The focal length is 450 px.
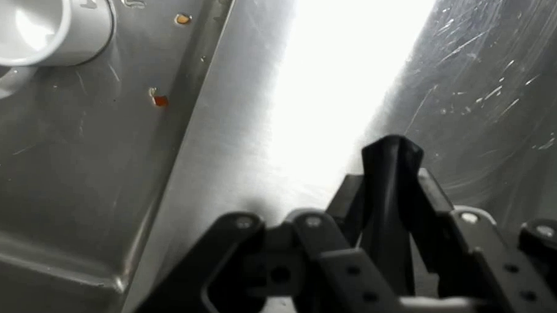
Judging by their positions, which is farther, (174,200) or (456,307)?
(174,200)

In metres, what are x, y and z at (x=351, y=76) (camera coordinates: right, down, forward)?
(0.046, -0.050, 0.279)

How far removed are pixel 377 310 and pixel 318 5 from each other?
0.222 meters

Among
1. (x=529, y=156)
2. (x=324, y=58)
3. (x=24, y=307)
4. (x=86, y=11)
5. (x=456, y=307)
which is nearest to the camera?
(x=456, y=307)

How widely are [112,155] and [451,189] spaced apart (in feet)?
1.023

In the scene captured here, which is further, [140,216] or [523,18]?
[140,216]

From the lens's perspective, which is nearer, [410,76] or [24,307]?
[410,76]

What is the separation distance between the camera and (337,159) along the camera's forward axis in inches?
11.28

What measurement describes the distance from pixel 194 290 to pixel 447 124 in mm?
239

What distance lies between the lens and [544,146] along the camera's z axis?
301 mm

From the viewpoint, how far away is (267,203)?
0.286m

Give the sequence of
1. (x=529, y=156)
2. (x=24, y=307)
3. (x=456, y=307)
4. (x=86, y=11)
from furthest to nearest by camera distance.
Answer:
(x=24, y=307), (x=86, y=11), (x=529, y=156), (x=456, y=307)

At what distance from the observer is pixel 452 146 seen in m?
0.294

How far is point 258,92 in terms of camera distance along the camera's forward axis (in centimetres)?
27.3

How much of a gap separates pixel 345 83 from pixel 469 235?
0.181m

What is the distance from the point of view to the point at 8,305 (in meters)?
0.403

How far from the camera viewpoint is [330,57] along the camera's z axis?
0.275 meters

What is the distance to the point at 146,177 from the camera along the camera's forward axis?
0.446m

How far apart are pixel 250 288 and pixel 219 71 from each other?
0.173 m

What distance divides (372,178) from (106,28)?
1.093ft

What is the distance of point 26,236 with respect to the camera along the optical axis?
1.457 ft

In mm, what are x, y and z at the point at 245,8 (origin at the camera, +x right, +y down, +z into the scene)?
(-19, -87, 263)

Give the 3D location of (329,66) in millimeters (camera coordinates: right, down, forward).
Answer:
(32, -56, 276)
